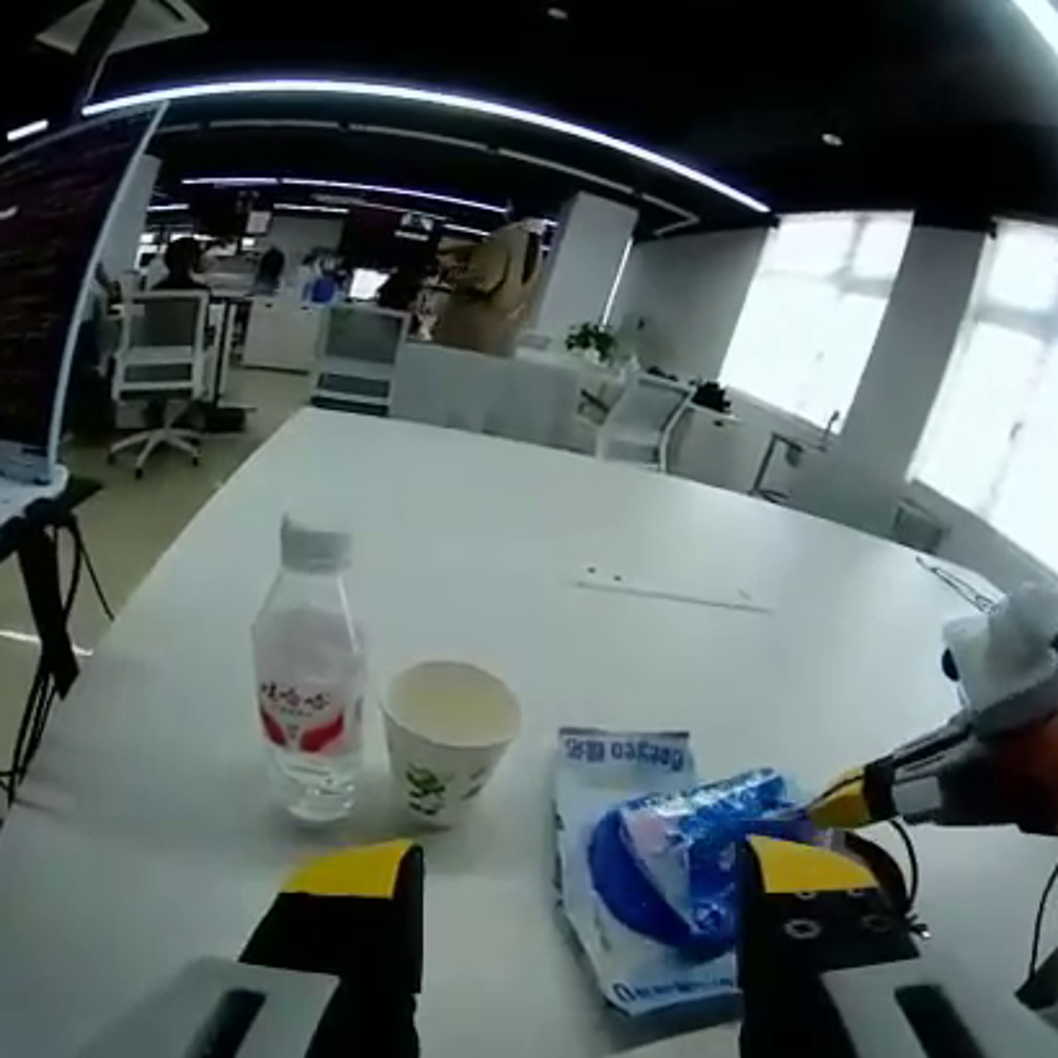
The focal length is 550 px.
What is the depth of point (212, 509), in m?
0.53
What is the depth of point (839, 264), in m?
3.13
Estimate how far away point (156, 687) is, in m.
0.30
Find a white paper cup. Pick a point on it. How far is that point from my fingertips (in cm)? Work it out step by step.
Where the fingertips would meet: pixel (570, 821), depth ≈ 12.4 cm
White paper cup: pixel (452, 716), depth ≈ 29.7 cm
Ahead = object depth - fingertip depth = 29.7 - 12.4 = 17.3 cm
Right of the fingertips ≈ -7.0 cm
Down from the fingertips ≈ 0.8 cm
Distance = √(ahead² + right² + down²) = √(17.3² + (-7.0)² + 0.8²) = 18.7 cm
